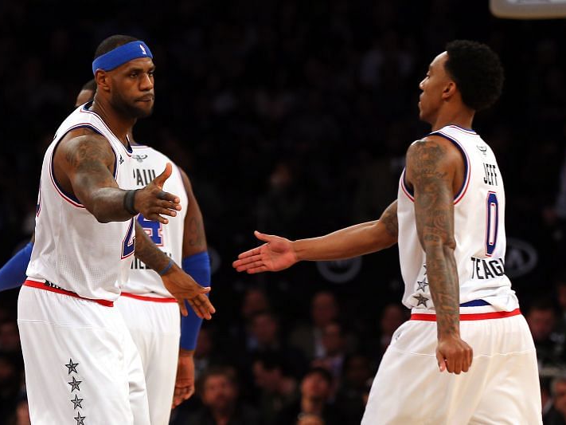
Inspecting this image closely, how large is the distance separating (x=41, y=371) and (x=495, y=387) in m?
2.06

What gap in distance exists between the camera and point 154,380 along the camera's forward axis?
1257cm

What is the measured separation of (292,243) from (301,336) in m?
10.1

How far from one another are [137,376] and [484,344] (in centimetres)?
170

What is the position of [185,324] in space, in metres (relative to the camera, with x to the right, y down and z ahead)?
(-0.63, 0.72, 13.67)

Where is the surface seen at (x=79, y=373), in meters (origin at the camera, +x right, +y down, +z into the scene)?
(-0.91, 0.72, 9.53)

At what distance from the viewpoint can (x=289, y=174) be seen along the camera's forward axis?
23.6 metres

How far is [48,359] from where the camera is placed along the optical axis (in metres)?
9.69

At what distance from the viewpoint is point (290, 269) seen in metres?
21.8

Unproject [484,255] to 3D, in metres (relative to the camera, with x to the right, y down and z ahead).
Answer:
(0.93, 0.20, 9.84)

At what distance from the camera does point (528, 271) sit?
2017 centimetres

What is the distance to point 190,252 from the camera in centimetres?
1334

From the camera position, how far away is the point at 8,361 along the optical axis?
20.4 m

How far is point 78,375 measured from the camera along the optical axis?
375 inches

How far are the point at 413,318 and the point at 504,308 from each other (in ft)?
1.49

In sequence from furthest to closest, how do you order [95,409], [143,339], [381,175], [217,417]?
[381,175]
[217,417]
[143,339]
[95,409]

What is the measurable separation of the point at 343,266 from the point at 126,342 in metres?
11.5

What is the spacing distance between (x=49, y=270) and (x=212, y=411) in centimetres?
851

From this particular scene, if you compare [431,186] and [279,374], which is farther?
[279,374]

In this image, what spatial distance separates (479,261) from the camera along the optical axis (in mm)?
9826

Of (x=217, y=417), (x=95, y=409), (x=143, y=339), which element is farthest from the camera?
(x=217, y=417)

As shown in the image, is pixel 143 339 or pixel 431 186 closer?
pixel 431 186

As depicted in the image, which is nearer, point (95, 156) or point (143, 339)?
point (95, 156)
